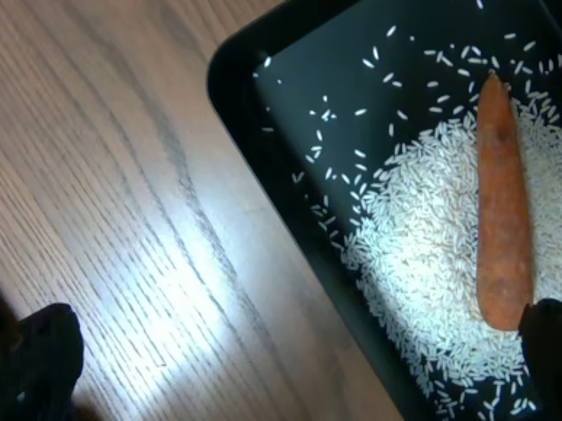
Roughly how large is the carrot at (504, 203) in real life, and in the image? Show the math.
True size ≈ 12.4 cm
Opposite edges: (504, 86), (504, 330)
Size in pixels = 330 - 86 = 244 px
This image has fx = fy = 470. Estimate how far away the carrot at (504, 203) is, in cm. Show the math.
Distance from the camera = focal length · true size / size in pixels = 470 · 12.4 / 244 = 23.9 cm
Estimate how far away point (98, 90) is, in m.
0.276
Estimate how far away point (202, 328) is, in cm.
27.8
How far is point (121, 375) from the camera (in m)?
0.285
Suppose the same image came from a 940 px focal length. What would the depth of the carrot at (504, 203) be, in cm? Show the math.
Distance from the camera = focal length · true size / size in pixels = 940 · 12.4 / 244 = 47.8 cm
